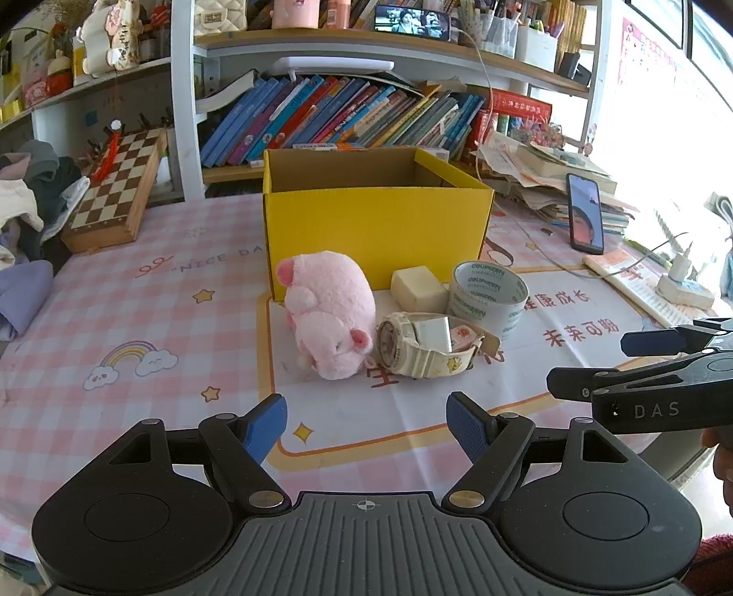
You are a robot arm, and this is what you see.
1. how far away is the point at [110, 339] from the camera in this shot
I need it in inches. Leave out the unit.
11.2
2. How much distance separates the camera from the point at [447, 278], in inches? Leave out the unit.
15.3
3. Guess how far the point at [278, 213] is from the lens. I need it in inches. Leave out the unit.
11.3
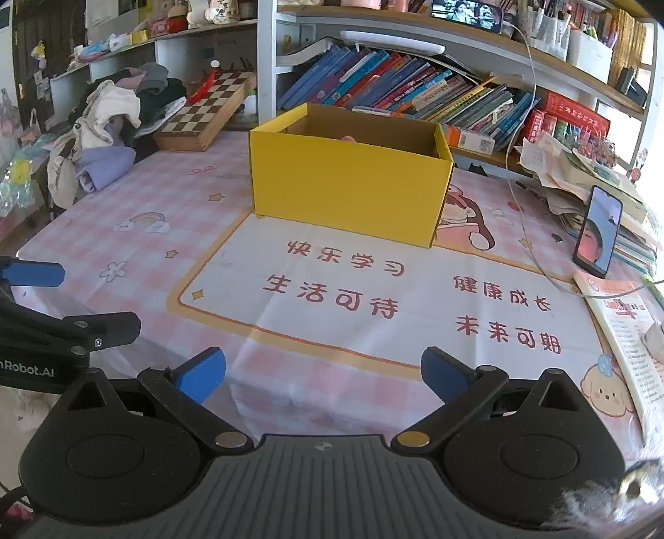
4. how far away is the point at [250, 127] from the camera in this shot
I need it in inches. Leave out the unit.
30.5
5. How much distance separates the camera from the point at [141, 118], in inches? Leave out the unit.
22.3
6. Guess how far the point at [450, 212] is from the lens. I need it in inches. Leave out the unit.
17.8
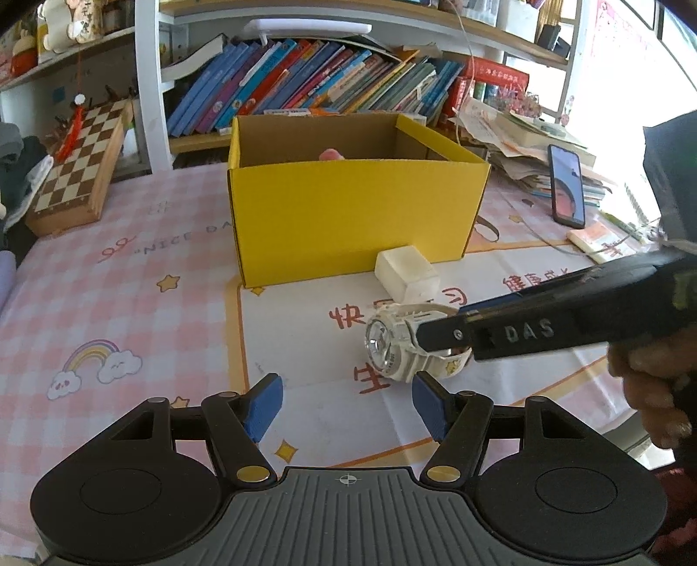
7. how far away is the point at [95, 169] from the camera in this shot
I need it in inches. Leave out the unit.
14.0
8. How much distance separates the camera from the point at [556, 62], in inches? Leave out the unit.
21.1
9. Guess how far the point at [127, 481] is from the lens. I need it in inches. Leave out the unit.
1.9
